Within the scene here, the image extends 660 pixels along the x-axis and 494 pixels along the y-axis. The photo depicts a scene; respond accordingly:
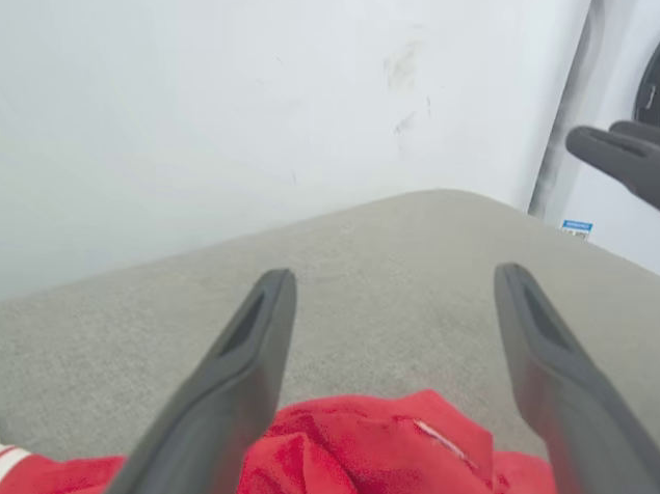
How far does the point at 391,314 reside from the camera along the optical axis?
35.3cm

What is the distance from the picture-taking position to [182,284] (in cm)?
37.7

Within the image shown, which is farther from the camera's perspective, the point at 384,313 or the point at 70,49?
the point at 70,49

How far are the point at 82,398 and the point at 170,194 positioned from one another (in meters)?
0.35

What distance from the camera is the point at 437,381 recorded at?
0.30m

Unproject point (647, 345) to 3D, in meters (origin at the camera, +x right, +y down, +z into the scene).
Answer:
(0.240, 0.076, 0.352)

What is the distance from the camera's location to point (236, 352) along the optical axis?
0.274 feet

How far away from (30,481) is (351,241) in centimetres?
28.2

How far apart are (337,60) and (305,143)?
0.368 feet

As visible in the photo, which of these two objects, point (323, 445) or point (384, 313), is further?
point (384, 313)

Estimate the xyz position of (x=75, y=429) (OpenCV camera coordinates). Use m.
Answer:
(-0.119, 0.086, 0.260)

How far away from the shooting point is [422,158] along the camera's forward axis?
823mm

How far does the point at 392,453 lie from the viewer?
0.19 m

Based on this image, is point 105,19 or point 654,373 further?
point 105,19

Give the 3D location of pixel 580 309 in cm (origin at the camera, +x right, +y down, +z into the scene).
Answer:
(20.0, 5.1, 38.3)

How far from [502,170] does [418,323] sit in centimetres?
74.7

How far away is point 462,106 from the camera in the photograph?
0.83m

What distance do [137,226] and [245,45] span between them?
22.8cm

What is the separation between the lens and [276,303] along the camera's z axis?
9.3 centimetres

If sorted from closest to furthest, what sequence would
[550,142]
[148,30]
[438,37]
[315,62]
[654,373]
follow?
[654,373] → [148,30] → [315,62] → [438,37] → [550,142]

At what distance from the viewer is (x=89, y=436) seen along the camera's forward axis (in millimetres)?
256

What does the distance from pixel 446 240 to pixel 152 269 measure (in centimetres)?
24.5

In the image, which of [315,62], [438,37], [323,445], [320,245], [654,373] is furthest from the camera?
[438,37]
